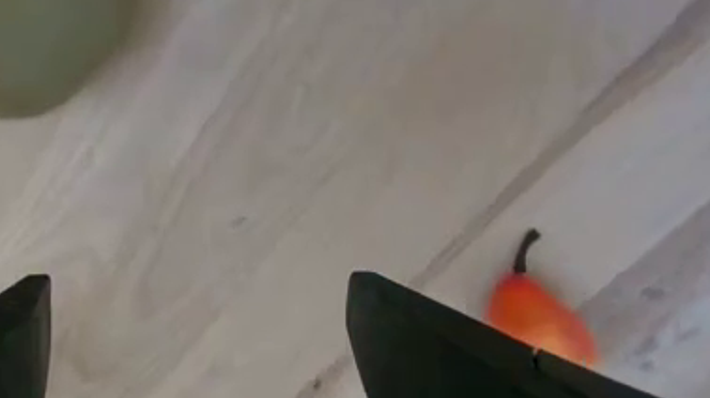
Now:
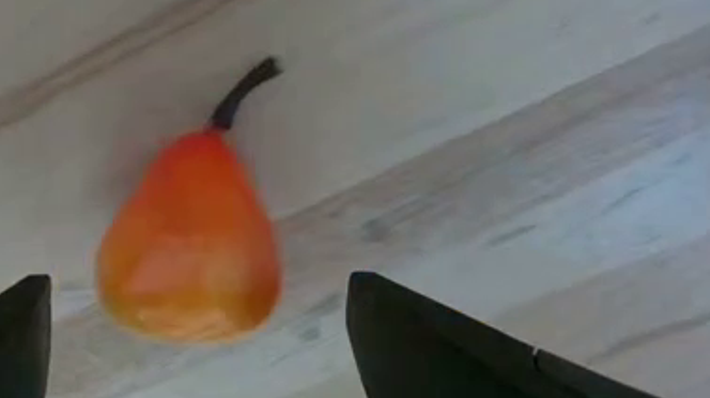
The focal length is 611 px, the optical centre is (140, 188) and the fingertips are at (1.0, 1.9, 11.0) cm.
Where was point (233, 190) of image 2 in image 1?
[540, 302]
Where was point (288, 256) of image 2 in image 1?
[594, 327]
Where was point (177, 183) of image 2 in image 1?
[508, 306]
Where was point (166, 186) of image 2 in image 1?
[503, 309]
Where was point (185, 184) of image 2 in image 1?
[512, 306]
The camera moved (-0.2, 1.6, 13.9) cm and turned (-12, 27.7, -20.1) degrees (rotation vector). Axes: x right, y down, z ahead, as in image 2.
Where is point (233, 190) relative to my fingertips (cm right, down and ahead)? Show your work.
Same point in image 1: (540, 302)
Lens distortion: too large to triangulate
Depth ≈ 10.3 cm
Right of the camera = (x - centre x) × depth / focal length = (233 - 140) × 10.3 / 611 = 1.6 cm
Down from the camera = (y - centre y) × depth / focal length = (190 - 188) × 10.3 / 611 = 0.0 cm
From the fingertips = (right, down, depth) - fingertips = (1.6, 0.0, 10.3) - (1.0, 1.9, 11.0) = (0.6, -1.9, -0.7) cm
Would closing now pinch that exact spot? no
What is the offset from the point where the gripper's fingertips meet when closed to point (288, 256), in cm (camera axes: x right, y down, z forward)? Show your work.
Same point in image 1: (594, 327)
Lens distortion: too large to triangulate
Depth ≈ 12.4 cm
Right of the camera = (x - centre x) × depth / focal length = (288 - 140) × 12.4 / 611 = 3.0 cm
Down from the camera = (y - centre y) × depth / focal length = (256 - 188) × 12.4 / 611 = 1.4 cm
From the fingertips = (right, down, depth) - fingertips = (3.0, 1.4, 12.4) - (1.0, 1.9, 11.0) = (2.0, -0.5, 1.4) cm
Would closing now pinch that exact spot? no
